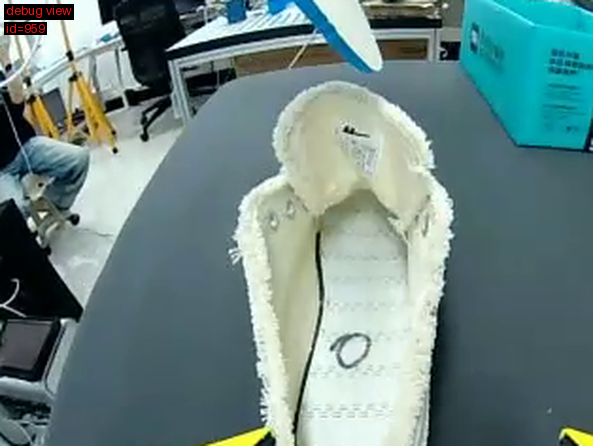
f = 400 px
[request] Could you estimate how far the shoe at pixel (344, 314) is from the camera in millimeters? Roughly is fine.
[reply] 234 millimetres.
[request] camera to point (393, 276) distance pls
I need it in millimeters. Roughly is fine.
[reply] 238 millimetres.
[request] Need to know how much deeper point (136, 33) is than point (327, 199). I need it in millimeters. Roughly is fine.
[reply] 2190 millimetres.
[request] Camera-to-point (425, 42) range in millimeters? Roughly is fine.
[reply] 1269 millimetres.
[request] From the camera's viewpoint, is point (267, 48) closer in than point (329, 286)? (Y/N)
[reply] N.
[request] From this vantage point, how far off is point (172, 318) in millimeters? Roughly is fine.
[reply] 280 millimetres.
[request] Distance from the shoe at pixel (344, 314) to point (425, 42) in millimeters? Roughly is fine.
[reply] 1315 millimetres.
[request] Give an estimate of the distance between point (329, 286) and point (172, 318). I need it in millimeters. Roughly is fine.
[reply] 122 millimetres.
